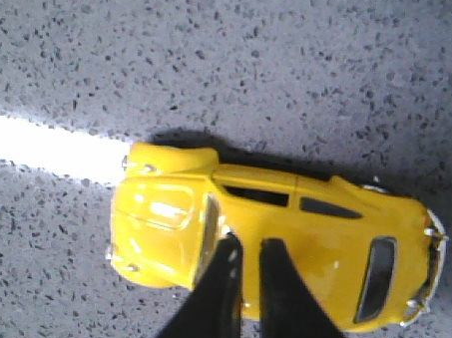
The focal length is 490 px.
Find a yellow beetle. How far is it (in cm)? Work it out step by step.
Position in the image: (366, 247)
Opposite edges: (111, 207), (438, 279)
Span in the image = √((438 − 111)² + (279 − 207)²) = 335 px
Physical span ≈ 10.4 cm
Distance = focal length × physical span / span in the image = 490 × 10.4 / 335 = 15.2 cm
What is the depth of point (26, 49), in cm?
17.3
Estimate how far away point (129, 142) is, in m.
0.173
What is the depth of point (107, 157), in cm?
17.4
